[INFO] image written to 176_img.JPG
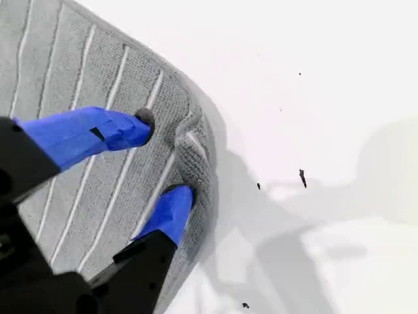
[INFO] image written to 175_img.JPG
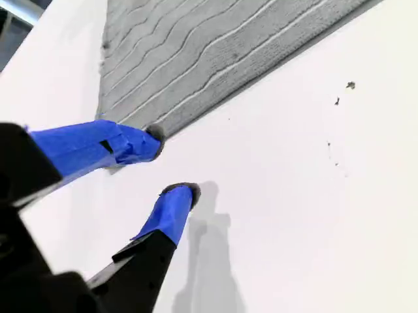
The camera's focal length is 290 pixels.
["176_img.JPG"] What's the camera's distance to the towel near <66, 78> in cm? 17.5
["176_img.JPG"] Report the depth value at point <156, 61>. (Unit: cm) 15.2
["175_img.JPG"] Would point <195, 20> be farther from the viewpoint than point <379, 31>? Yes.
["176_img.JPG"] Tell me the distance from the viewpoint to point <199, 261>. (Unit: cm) 17.6
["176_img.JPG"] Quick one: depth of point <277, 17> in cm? 12.9
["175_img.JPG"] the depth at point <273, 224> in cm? 13.4
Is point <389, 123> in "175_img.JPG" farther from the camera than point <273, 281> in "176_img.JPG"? No.
